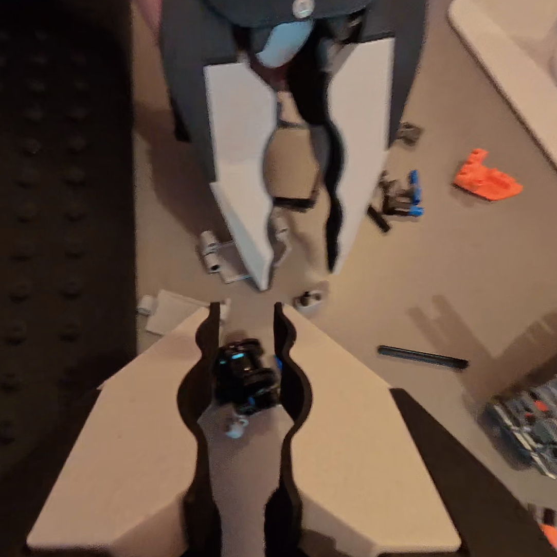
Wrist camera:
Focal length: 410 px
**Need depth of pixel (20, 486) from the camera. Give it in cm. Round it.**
Approximately 6 cm

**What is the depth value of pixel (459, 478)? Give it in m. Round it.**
Approximately 0.07 m

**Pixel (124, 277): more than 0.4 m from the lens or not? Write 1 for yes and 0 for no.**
0

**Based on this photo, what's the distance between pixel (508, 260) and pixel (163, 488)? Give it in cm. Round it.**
Approximately 26 cm

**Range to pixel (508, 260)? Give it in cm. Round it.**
Approximately 26 cm

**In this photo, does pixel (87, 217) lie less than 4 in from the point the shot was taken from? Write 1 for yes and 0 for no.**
0

